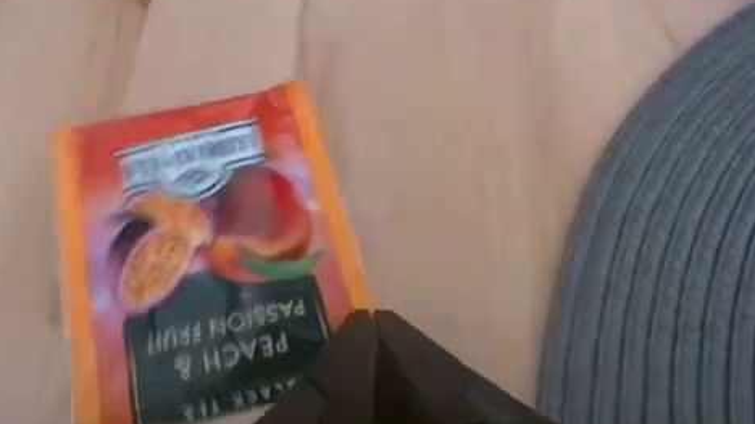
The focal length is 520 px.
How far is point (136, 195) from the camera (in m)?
0.123
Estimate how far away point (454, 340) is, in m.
0.108
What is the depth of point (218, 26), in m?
0.148
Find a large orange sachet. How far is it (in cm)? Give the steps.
Pixel: (212, 279)
Edge pixels: (63, 291), (350, 232)
Size in the image = √((350 − 63)² + (291 − 232)²) = 293 px
Actual size ≈ 6.5 cm
Distance from the camera = focal length × actual size ÷ size in the image = 520 × 6.5 ÷ 293 = 11.5 cm
